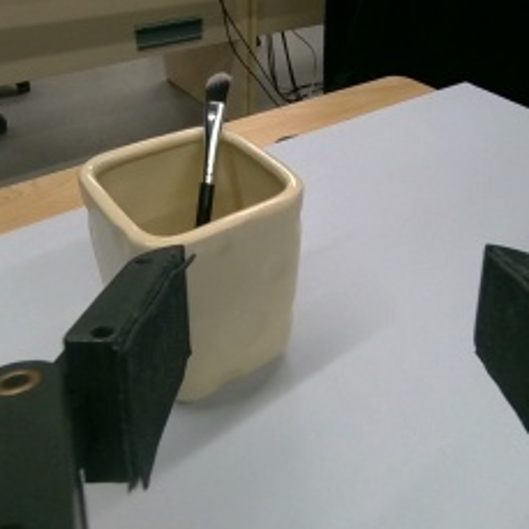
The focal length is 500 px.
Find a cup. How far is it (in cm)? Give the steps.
Position in the image: (139, 179)
Opposite edges: (176, 132), (238, 377)
Size in pixels = sqrt((238 - 176)^2 + (377 - 132)^2) = 253 px
Real size: about 12.5 cm
Distance = focal length * real size / size in pixels = 500 * 12.5 / 253 = 24.7 cm
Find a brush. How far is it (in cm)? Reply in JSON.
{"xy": [204, 199], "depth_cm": 24.1}
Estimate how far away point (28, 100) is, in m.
1.90
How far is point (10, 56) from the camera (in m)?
1.21
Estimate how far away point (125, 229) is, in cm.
18.7
